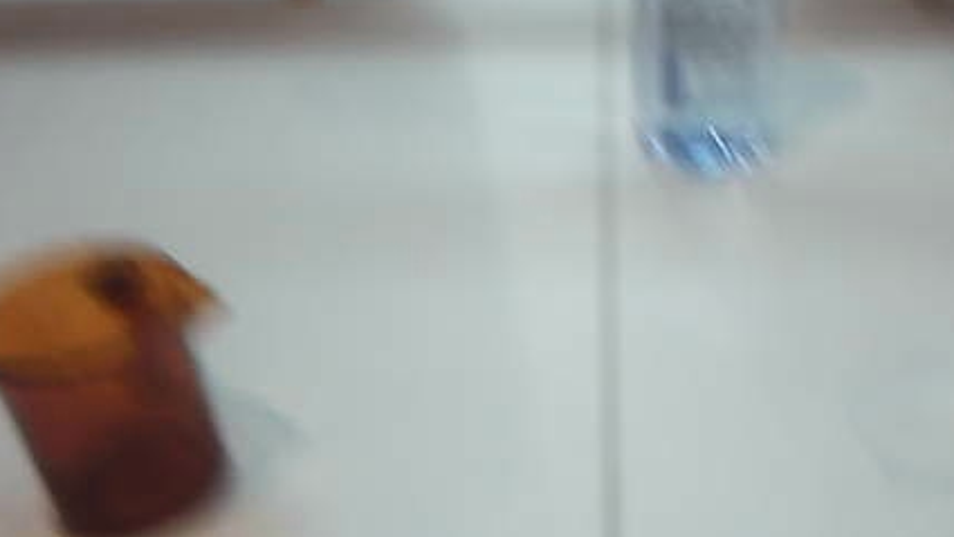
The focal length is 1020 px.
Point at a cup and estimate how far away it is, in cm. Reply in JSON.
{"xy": [95, 387], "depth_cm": 25.6}
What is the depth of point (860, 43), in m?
0.569
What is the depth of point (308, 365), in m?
0.352
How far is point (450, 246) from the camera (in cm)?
41.0
